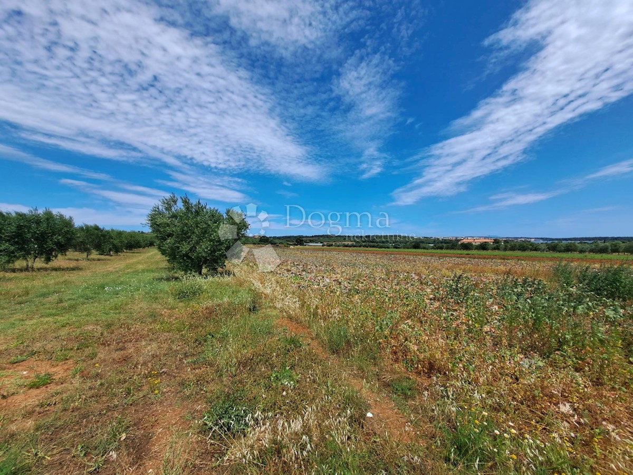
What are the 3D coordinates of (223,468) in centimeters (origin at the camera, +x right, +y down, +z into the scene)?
(-110, 276, 275)

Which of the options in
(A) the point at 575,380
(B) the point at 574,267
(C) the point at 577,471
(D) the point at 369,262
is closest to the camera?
(C) the point at 577,471

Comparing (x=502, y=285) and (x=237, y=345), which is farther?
(x=502, y=285)

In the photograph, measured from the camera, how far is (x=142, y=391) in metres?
4.09

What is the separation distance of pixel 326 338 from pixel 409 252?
51.9 metres

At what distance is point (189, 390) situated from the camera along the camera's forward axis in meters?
4.09

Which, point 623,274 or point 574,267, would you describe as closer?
point 623,274

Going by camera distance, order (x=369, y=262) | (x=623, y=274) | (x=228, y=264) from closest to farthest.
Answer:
1. (x=623, y=274)
2. (x=228, y=264)
3. (x=369, y=262)

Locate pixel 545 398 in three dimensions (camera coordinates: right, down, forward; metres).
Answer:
(3.57, 2.52, 3.60)

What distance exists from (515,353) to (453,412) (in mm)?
2274

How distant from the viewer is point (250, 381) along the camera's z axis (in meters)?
4.16

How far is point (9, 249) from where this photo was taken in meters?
20.7

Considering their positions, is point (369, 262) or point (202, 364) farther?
point (369, 262)

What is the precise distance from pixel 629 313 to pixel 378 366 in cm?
716

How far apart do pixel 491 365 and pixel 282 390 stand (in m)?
3.89

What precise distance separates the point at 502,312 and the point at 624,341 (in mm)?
2290

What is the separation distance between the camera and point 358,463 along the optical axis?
270cm

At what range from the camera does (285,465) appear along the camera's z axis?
2.68 metres

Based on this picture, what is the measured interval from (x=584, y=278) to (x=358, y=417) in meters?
12.9

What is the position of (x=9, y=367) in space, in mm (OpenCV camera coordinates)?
(-6320, 2668, 4746)

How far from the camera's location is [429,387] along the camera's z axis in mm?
4289

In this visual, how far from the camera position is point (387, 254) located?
47688mm

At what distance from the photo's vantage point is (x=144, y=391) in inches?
162
